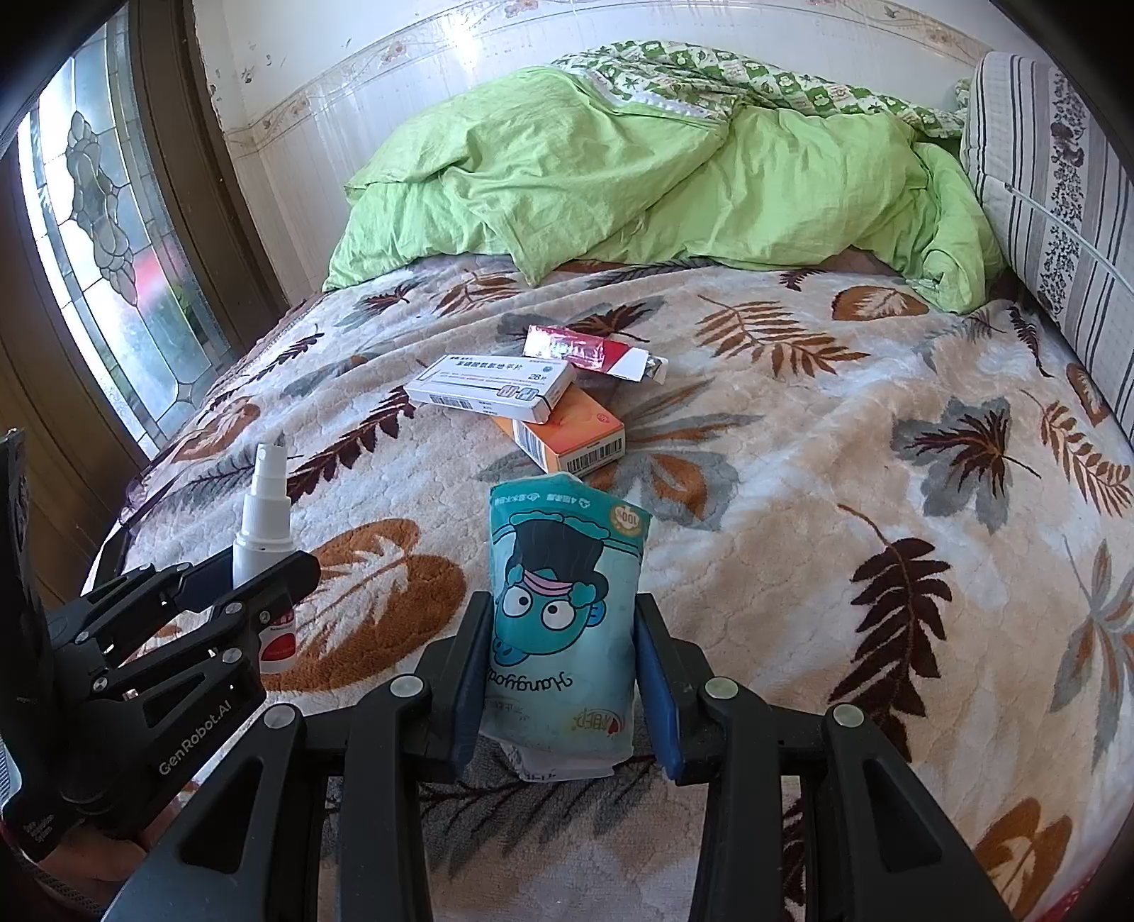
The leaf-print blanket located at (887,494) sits 19.4 cm from the camera.
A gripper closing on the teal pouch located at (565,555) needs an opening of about 3.5 cm.
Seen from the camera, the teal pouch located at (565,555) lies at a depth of 10.9 cm.
